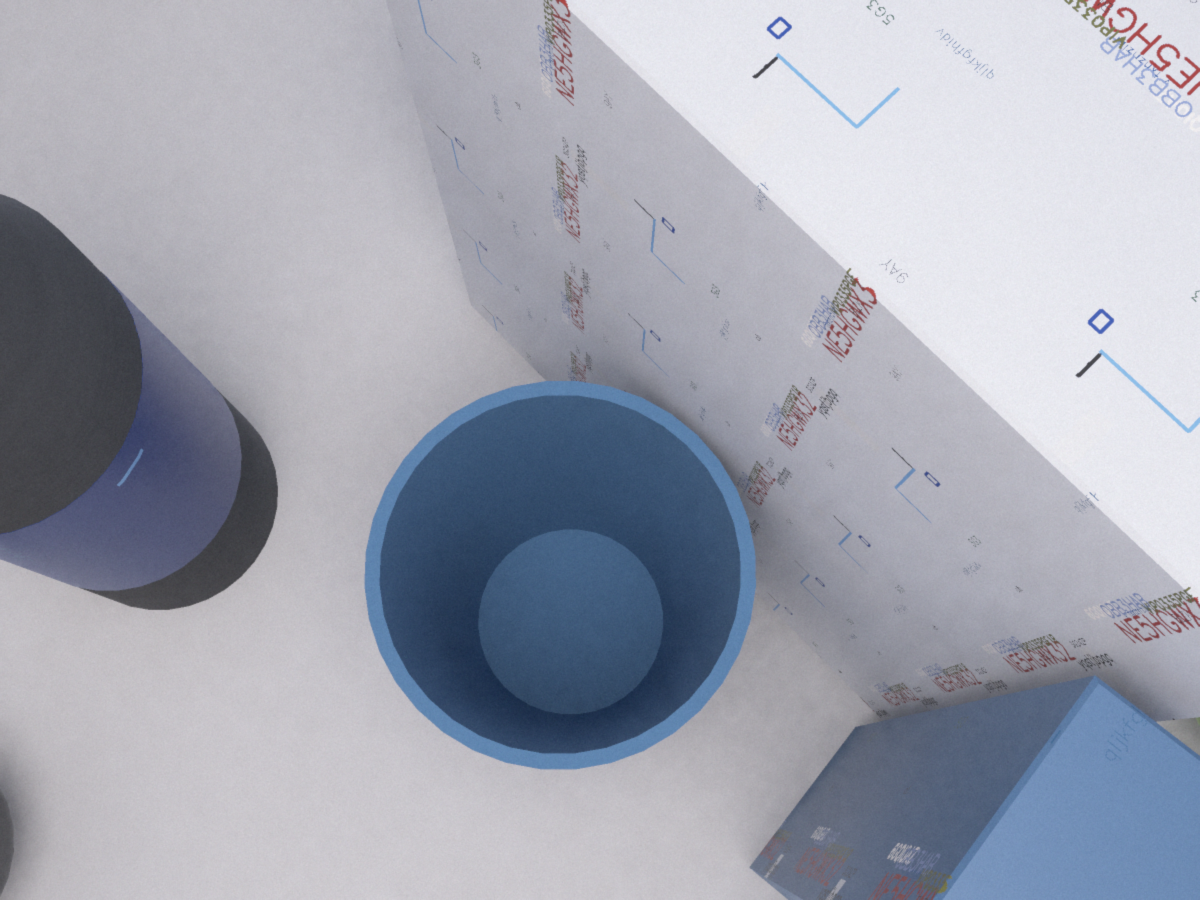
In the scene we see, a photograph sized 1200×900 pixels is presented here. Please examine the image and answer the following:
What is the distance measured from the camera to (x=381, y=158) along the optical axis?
0.403 m

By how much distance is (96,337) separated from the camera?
246mm

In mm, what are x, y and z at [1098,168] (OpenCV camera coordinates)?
(61, -34, 172)

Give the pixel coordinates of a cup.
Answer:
(560, 575)

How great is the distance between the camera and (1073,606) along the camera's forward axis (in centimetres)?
19.4

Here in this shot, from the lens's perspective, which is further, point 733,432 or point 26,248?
point 733,432

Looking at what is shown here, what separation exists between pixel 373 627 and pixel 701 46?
0.143 meters

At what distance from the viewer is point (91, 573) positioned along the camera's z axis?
1.019 ft

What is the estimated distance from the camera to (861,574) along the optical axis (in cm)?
27.2

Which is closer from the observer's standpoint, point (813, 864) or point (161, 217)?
point (813, 864)

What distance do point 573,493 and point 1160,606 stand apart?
0.626 feet

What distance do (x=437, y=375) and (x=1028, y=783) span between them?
23.7cm

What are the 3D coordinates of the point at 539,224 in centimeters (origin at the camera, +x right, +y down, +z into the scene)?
(-1.1, -4.3, 26.9)

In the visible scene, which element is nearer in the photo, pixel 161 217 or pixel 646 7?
pixel 646 7

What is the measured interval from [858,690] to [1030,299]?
0.687 ft

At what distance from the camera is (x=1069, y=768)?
184mm

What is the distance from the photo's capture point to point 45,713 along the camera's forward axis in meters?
0.368

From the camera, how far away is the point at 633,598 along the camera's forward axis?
1.215 ft
